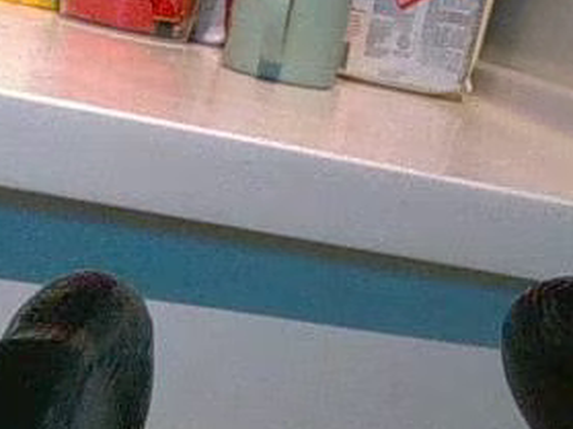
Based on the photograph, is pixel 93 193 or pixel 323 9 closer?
pixel 93 193

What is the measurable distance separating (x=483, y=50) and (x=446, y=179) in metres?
0.448

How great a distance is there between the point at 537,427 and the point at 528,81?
571 mm

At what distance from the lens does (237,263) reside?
13.39 inches

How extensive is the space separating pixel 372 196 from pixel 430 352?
0.269 feet

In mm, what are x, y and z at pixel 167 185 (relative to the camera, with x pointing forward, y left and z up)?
(314, 45, 11)

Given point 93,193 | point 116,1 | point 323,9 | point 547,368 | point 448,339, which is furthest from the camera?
point 116,1

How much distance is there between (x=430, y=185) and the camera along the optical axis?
0.331 metres

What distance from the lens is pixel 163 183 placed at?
0.314 metres

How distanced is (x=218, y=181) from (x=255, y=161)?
1.6cm

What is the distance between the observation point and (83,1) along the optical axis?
64.5 cm

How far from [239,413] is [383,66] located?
393 mm

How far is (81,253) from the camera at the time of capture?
33.1cm

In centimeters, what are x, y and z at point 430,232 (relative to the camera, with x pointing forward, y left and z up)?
(33.6, -5.8, -0.8)

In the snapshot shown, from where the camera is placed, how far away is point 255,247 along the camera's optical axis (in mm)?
339

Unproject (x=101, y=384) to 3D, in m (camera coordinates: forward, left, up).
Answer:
(0.079, 0.018, -0.016)

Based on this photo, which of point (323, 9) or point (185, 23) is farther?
point (185, 23)

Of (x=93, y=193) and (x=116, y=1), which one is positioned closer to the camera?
(x=93, y=193)

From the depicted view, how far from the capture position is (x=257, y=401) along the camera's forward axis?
36.2 cm

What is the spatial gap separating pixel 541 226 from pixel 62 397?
0.979 ft

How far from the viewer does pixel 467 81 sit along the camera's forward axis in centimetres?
69.5

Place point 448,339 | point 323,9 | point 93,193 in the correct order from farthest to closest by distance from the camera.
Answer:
1. point 323,9
2. point 448,339
3. point 93,193

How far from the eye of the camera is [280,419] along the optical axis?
36.6 cm
